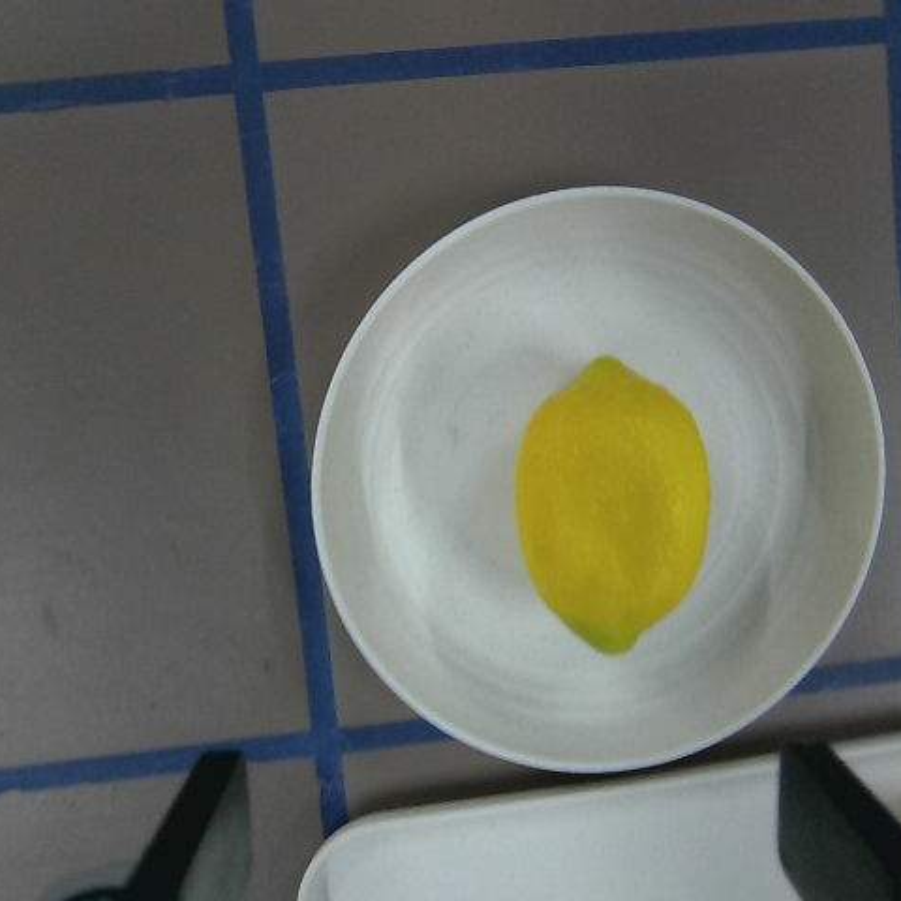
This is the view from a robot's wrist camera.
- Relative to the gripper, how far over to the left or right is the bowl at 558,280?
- Right 28 mm
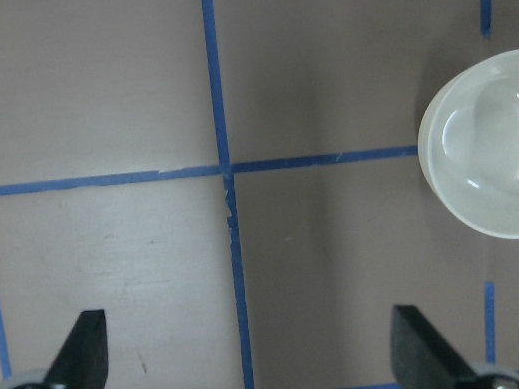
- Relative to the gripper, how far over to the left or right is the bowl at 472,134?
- Right 225 mm
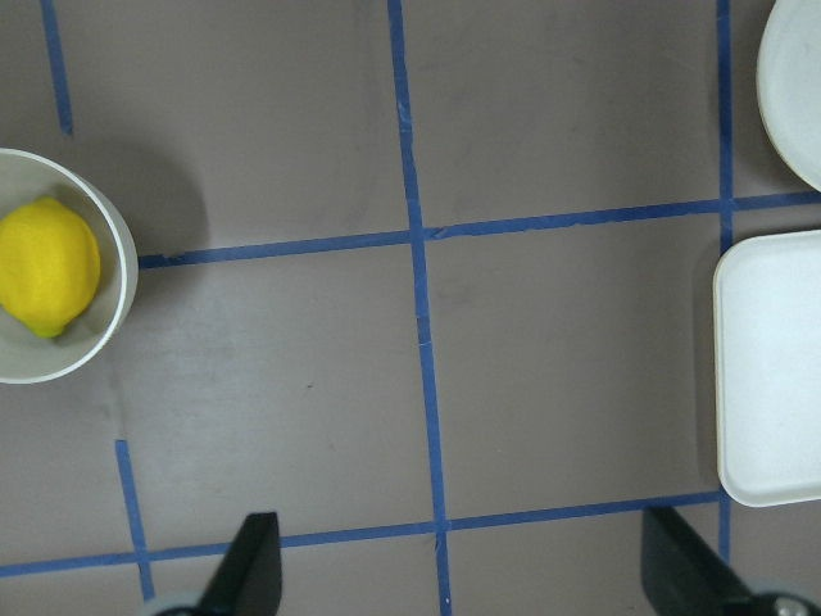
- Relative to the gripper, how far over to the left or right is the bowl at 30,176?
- Left 281 mm
